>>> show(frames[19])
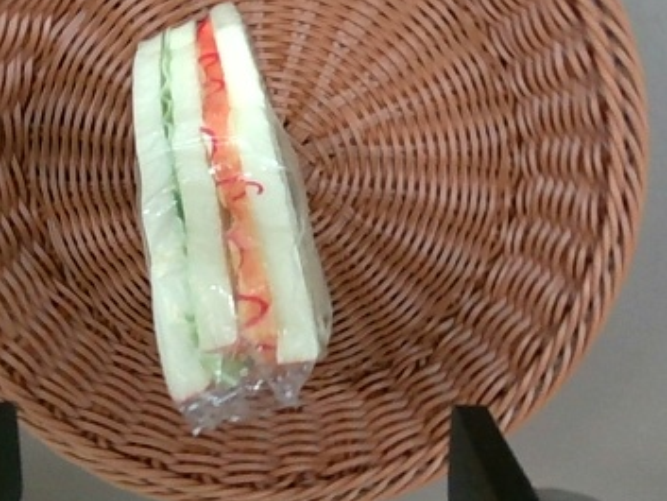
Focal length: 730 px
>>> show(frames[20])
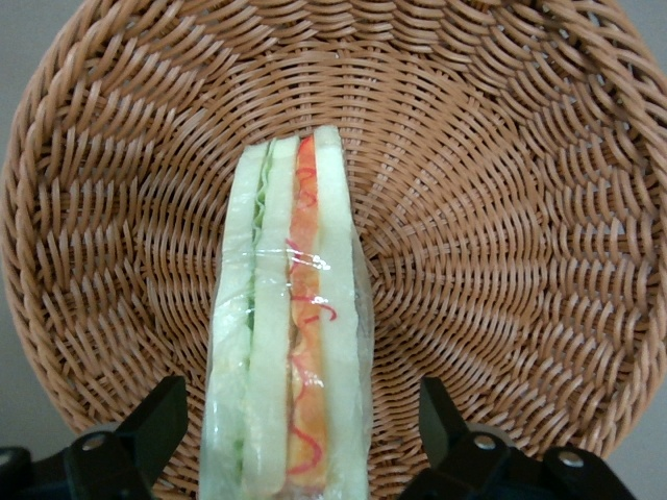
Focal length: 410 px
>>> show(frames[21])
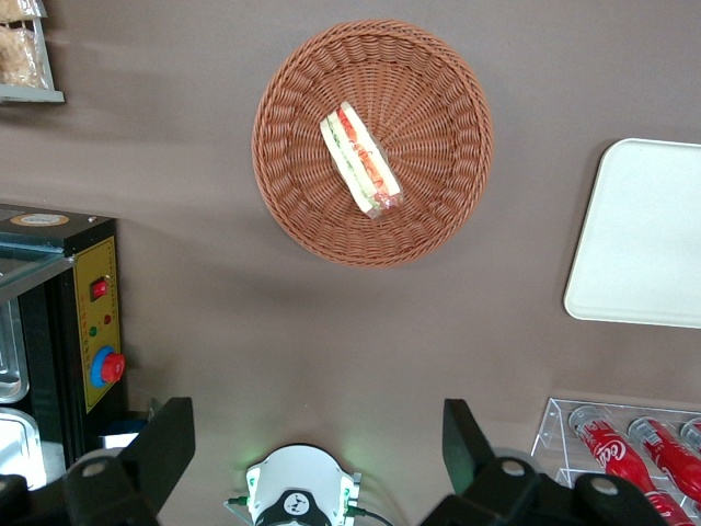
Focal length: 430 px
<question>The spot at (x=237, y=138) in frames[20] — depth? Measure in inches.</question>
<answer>7.8 inches.</answer>
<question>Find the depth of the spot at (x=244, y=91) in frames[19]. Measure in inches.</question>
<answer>10.2 inches.</answer>
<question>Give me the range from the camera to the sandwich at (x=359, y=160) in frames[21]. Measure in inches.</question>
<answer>19.0 inches.</answer>
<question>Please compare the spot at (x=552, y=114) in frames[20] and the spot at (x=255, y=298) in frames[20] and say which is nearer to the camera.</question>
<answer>The spot at (x=255, y=298) in frames[20].</answer>
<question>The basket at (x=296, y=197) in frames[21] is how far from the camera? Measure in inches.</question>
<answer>22.4 inches.</answer>
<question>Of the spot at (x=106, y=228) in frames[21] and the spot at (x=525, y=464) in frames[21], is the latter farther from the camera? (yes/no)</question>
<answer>No.</answer>
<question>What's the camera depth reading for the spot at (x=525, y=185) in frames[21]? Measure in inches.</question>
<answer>23.0 inches.</answer>
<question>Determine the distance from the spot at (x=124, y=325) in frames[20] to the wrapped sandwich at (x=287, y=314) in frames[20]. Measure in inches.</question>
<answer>5.0 inches.</answer>
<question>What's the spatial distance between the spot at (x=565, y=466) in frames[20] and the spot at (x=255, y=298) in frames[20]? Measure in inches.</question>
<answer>3.9 inches.</answer>
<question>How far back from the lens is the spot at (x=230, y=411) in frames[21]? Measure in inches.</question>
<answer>28.0 inches.</answer>
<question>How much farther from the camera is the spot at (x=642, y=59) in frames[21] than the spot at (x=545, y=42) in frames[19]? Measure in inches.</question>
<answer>9.5 inches.</answer>
